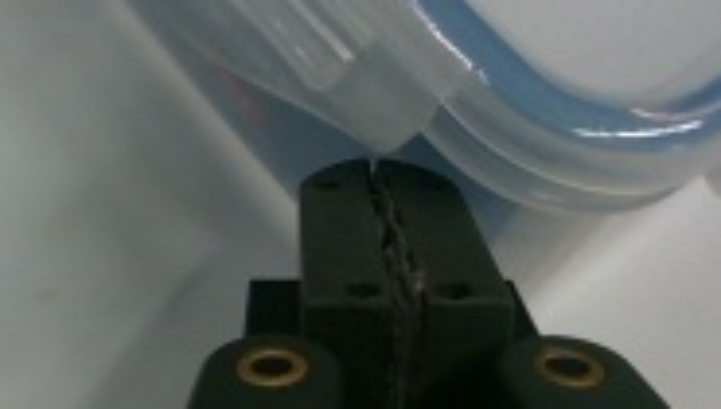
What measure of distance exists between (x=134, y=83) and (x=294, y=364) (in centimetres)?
9.4

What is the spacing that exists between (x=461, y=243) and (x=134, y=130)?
0.08 meters

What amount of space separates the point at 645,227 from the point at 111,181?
9.5cm

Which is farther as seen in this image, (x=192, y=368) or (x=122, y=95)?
(x=122, y=95)

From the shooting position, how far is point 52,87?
0.15 metres

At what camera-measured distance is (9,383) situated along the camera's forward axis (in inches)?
4.85

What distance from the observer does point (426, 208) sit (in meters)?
0.10

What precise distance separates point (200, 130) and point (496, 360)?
87 mm

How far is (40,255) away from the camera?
0.13m

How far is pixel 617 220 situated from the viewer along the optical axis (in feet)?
0.51

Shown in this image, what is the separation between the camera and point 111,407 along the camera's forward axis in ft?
0.41

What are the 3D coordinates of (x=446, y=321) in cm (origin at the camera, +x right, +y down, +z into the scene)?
(0.8, 1.1, 7.9)

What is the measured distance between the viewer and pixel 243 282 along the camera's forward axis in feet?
0.45

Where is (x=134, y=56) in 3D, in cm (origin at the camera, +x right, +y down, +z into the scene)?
(-4.2, -2.8, 15.5)

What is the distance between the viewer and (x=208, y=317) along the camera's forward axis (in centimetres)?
13.3

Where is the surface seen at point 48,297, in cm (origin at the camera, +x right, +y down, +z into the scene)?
(-5.0, 1.5, 13.0)

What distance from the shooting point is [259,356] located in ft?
0.24

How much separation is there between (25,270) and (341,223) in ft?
0.21

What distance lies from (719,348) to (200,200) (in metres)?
0.09
